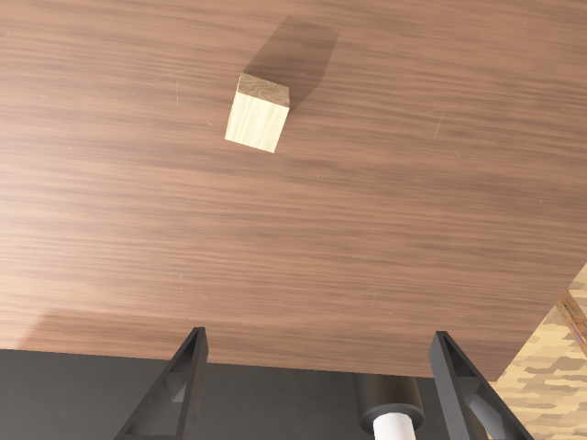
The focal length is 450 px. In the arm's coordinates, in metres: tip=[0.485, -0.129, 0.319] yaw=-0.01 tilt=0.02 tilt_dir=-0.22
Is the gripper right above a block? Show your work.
Block: at (258, 113)
Going straight down, the gripper lands at: (299, 67)
Error right in the picture ~ -0.029 m
Error up in the picture ~ -0.019 m
Picture right, in the arm's axes = (cos(yaw), sin(yaw)) = (cos(-0.01), sin(-0.01)) = (1.000, -0.010)
Picture up, in the arm's axes = (-sin(yaw), cos(yaw)) = (0.010, 1.000)
Move = error right * picture right + error up * picture up = -0.029 * (1.000, -0.010) + (-0.019) * (0.010, 1.000) = (-0.029, -0.019) m
Goal = tip + move = (0.485, -0.129) + (-0.029, -0.019) = (0.456, -0.148) m
Distance to move = sqrt((-0.029)**2 + (-0.019)**2) = 0.035 m
Lined up (within 0.02 m)? 0.035 >= 0.02, so no
